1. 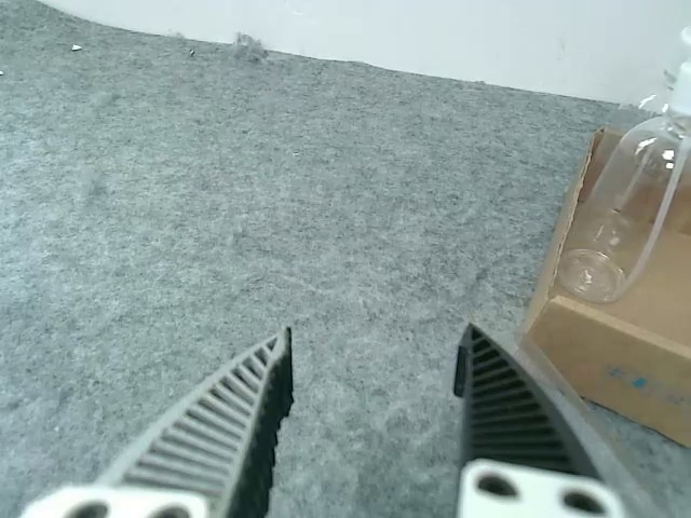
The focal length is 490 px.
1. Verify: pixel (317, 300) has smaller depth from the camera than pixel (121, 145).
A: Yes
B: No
A
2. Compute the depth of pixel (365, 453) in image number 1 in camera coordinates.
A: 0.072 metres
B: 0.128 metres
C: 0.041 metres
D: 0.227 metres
D
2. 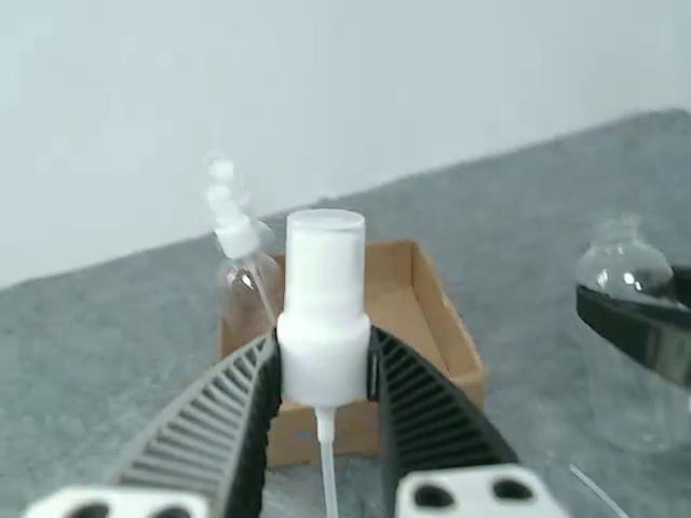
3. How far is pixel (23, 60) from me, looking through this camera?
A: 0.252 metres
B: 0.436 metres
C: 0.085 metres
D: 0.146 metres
B
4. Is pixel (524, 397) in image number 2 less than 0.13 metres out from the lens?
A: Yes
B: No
B
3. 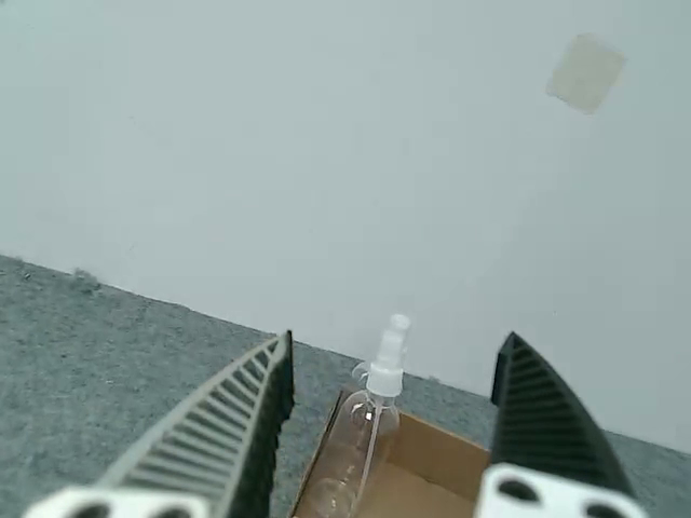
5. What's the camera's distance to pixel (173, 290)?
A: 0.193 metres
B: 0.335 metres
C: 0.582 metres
C
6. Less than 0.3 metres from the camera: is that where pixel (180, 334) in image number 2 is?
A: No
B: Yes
A
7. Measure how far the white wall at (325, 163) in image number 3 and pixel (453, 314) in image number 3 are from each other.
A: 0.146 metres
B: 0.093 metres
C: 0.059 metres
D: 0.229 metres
D
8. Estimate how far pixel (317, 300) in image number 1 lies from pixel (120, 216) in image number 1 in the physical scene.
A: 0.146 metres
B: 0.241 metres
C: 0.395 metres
A
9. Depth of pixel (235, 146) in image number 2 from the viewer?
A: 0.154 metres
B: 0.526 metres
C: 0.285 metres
B
